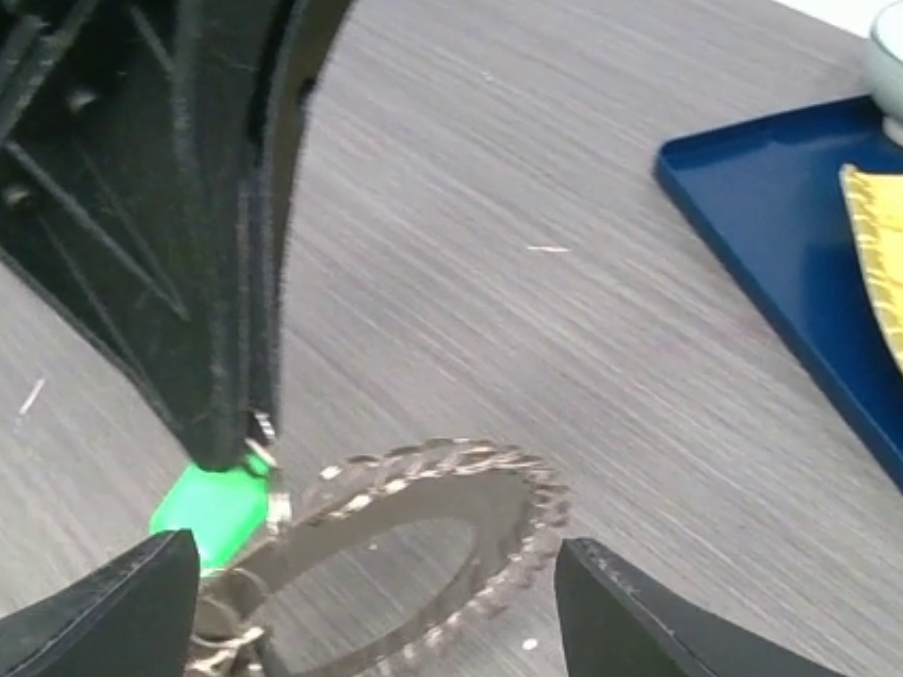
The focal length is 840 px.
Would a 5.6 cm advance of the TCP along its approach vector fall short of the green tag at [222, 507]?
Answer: no
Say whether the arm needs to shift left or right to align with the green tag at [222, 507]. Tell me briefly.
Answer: The green tag at [222, 507]? left.
